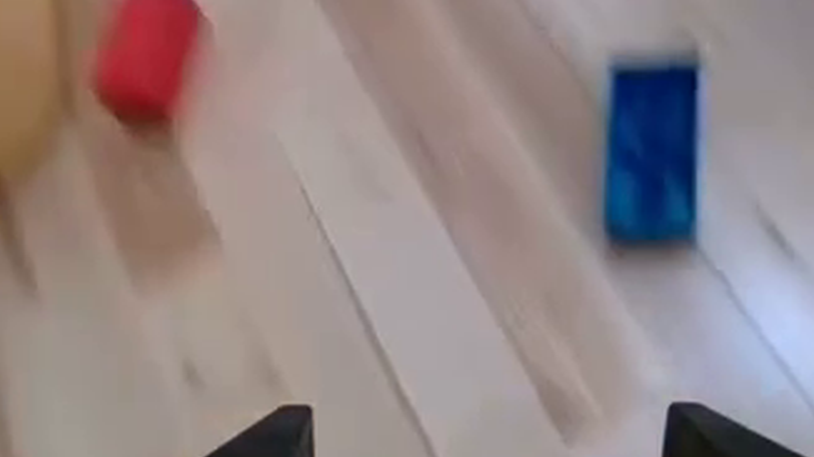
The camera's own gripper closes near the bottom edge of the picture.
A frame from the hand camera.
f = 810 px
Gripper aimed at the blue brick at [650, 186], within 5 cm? No
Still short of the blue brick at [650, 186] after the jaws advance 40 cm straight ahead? No
